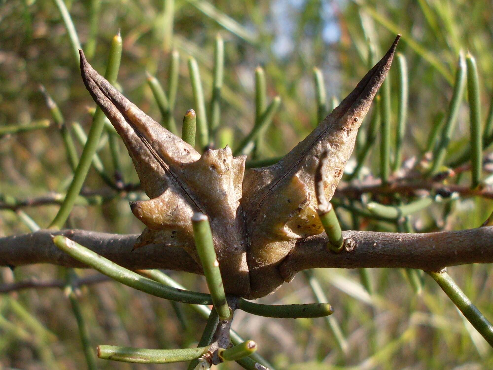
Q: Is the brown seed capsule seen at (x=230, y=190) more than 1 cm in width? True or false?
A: true
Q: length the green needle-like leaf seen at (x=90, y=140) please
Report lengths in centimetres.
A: 2.8 cm
